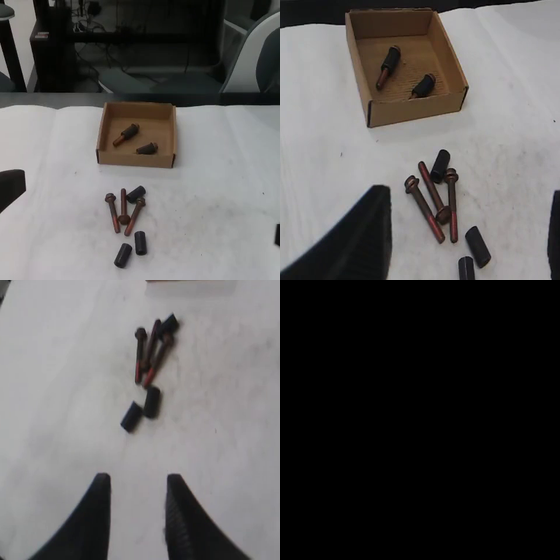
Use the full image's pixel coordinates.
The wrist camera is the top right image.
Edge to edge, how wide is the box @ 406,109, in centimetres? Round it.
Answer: about 14 centimetres
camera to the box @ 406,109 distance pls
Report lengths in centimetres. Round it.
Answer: about 43 centimetres
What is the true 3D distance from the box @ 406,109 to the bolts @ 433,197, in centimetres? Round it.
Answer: about 11 centimetres
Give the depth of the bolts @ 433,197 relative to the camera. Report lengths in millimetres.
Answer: about 387 millimetres
